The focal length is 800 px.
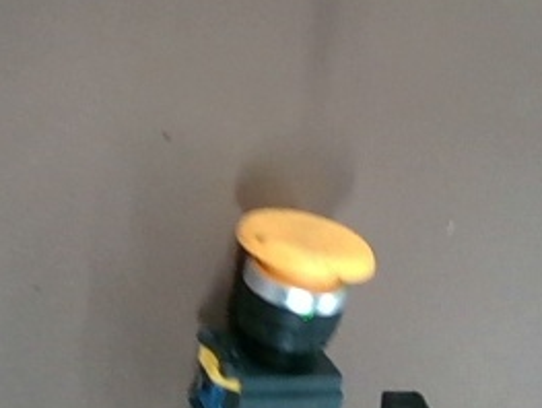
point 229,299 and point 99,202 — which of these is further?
point 229,299

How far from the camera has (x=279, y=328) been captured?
226 millimetres

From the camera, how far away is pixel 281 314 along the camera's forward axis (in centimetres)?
22.4

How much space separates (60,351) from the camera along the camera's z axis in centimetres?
22.6

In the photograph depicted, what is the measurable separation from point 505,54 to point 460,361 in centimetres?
10.7

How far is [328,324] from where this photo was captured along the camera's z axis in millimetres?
229

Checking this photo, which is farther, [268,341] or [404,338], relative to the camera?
[404,338]

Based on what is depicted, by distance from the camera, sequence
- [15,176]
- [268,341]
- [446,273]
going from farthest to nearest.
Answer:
[446,273]
[268,341]
[15,176]

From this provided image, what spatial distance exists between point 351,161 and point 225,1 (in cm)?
6.5

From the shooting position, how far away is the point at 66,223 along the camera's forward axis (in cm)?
21.6

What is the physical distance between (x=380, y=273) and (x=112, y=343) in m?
0.089

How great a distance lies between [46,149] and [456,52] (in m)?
0.131

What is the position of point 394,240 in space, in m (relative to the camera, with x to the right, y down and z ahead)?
(0.039, 0.011, 0.264)

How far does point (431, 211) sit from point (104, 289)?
10.9 cm

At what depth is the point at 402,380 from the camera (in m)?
0.281

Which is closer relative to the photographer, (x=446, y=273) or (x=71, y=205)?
(x=71, y=205)

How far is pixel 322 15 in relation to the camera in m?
0.231

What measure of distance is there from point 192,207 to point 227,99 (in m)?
0.032

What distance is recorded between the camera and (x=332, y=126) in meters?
0.243

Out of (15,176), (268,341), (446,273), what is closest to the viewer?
(15,176)

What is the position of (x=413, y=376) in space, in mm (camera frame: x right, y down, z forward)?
(47, 57, 283)

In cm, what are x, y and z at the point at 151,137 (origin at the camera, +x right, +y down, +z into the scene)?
(-3.3, -1.9, 21.9)

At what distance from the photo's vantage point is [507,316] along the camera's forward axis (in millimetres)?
294
